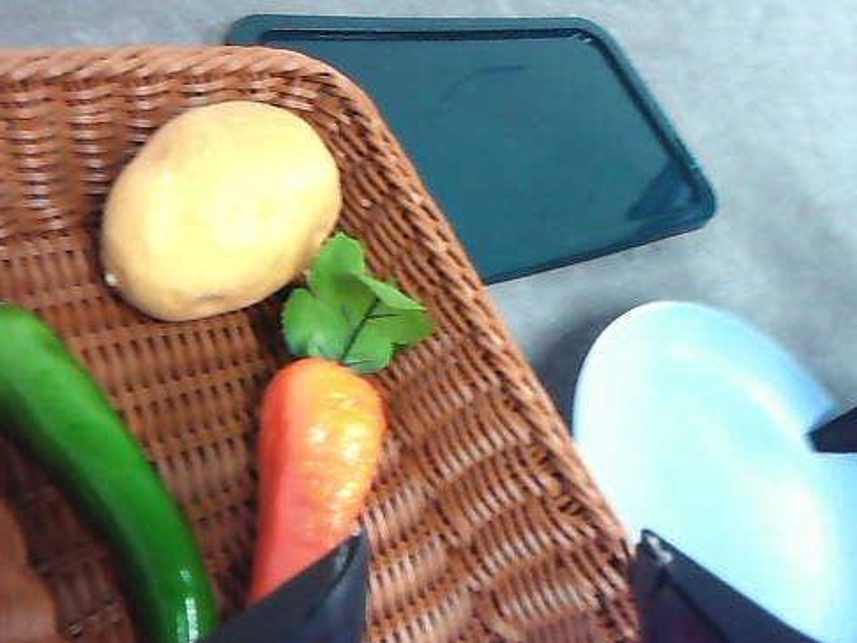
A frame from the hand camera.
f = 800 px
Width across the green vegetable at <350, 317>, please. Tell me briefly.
From the image, the width of the green vegetable at <350, 317> is estimated at 1.6 inches.

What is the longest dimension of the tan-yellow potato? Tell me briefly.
Physically, the tan-yellow potato is about 3.5 inches in length.

